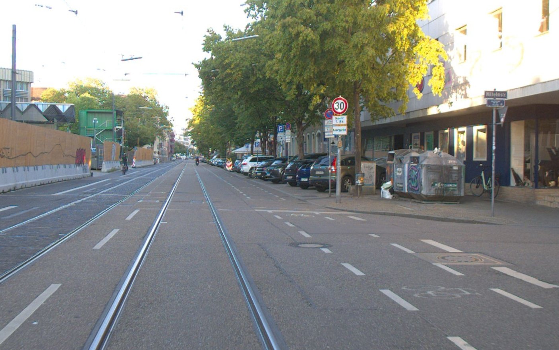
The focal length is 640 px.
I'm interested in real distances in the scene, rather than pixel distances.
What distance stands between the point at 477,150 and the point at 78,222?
16903 mm

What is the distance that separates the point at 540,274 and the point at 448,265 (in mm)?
1234

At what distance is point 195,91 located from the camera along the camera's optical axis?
2695 inches

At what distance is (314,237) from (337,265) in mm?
3234

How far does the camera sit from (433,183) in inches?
844

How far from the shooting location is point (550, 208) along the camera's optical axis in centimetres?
1951

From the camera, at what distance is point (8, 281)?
25.4 ft

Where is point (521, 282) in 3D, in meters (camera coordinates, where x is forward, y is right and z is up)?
(8.36, 3.07, -1.30)

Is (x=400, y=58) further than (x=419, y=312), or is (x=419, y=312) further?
(x=400, y=58)

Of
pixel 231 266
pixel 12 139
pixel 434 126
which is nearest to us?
pixel 231 266

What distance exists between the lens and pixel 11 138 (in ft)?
91.6

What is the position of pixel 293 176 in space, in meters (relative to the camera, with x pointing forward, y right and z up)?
(35.38, 0.77, -0.10)

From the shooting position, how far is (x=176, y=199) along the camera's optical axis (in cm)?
2313

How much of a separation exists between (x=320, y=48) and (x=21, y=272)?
16512 mm

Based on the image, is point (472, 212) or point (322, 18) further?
point (322, 18)

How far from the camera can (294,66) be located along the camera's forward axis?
81.1 ft

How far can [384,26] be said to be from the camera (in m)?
22.0

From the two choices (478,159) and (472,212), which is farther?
(478,159)

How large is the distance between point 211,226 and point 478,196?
1306 centimetres

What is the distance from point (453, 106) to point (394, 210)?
682 cm

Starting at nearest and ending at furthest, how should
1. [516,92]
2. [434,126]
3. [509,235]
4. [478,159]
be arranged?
[509,235], [516,92], [478,159], [434,126]

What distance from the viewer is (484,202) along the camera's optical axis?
71.2ft

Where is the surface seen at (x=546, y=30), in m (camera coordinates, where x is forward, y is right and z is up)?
(21.54, 8.77, 4.53)
